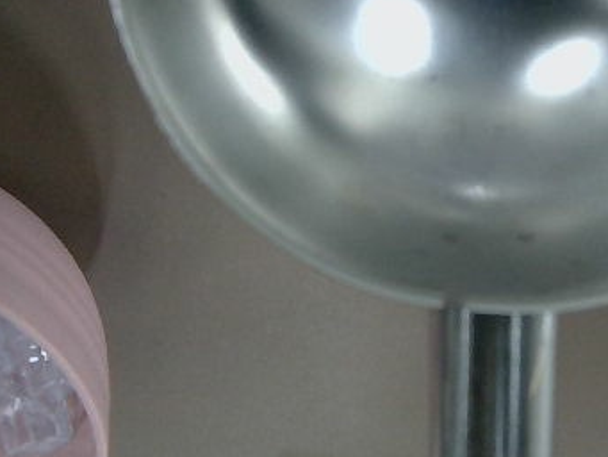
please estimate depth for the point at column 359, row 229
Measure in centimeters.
10.4 centimeters.
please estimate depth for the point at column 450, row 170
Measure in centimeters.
10.9 centimeters.
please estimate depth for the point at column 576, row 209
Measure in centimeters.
10.6 centimeters.
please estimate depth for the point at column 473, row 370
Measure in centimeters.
9.7 centimeters.
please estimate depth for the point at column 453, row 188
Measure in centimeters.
10.8 centimeters.
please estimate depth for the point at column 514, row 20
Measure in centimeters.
11.5 centimeters.
